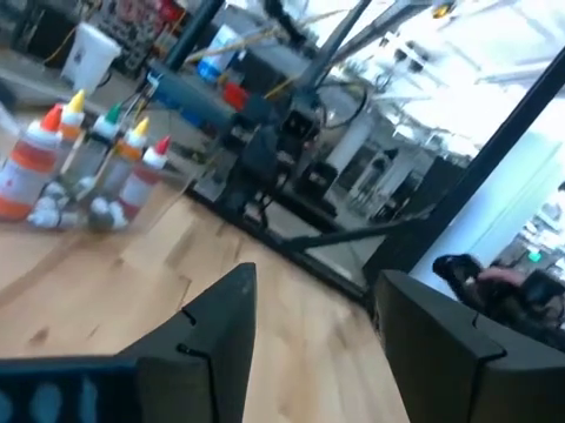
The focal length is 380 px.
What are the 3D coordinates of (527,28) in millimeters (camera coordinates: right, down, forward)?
(1854, -1383, 2843)

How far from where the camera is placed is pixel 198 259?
425mm

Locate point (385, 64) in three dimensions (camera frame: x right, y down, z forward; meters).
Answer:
(0.991, -1.420, 3.653)

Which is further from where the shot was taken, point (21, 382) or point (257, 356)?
point (257, 356)

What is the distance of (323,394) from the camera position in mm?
360

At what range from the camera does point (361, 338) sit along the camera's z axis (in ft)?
1.637

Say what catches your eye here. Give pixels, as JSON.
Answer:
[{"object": "bottles", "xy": [82, 159]}]

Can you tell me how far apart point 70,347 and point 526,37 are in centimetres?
364.2

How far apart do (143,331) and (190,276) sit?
9.7 cm

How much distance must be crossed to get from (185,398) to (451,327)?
48 millimetres

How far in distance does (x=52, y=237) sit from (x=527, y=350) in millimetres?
346

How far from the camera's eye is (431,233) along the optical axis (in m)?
0.647

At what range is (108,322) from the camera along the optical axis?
0.924 ft

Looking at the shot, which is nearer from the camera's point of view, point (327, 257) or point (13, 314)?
point (13, 314)

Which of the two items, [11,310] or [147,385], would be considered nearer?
[147,385]

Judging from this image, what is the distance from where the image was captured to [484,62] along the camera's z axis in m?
3.429

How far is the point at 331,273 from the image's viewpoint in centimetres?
61.7

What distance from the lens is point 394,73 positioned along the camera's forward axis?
3.674m
